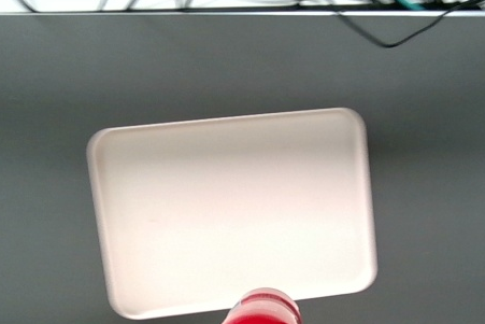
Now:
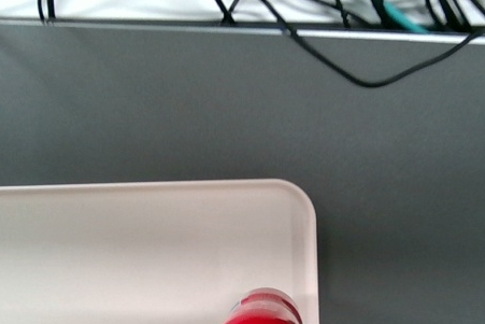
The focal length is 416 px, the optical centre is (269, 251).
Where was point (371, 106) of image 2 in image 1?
[389, 59]
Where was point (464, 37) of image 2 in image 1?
[442, 12]
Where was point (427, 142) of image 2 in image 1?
[422, 81]
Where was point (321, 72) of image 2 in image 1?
[358, 39]
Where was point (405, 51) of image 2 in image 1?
[408, 22]
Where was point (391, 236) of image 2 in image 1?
[403, 139]
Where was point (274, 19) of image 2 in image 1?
[326, 4]
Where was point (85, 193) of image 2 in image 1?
[222, 123]
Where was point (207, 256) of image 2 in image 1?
[298, 157]
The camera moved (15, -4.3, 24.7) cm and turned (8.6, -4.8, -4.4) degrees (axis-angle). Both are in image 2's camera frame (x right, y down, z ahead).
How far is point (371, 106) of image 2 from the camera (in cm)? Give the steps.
Same point in image 1: (389, 59)
Lens distortion: small
Corrected for the turn = (389, 59) rotated by (-8.6, 4.8, 4.4) degrees = (432, 137)
Shift in x = 432 - 371 = 61 px
Pixels from centre = 432 - 269 = 163 px
Depth = (focal length · move right - pixels from centre · move ahead) / shift = (416 · 15 - 163 · 24.7) / 61 = (6240 - 4026.1) / 61 = 2213.9 / 61 = 36.3 cm
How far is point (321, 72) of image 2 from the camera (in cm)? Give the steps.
Same point in image 1: (358, 39)
Lens distortion: small
Corrected for the turn = (358, 39) rotated by (-8.6, 4.8, 4.4) degrees = (402, 117)
Shift in x = 402 - 321 = 81 px
Pixels from centre = 402 - 269 = 133 px
Depth = (focal length · move right - pixels from centre · move ahead) / shift = (416 · 15 - 133 · 24.7) / 81 = (6240 - 3285.1) / 81 = 2954.9 / 81 = 36.5 cm
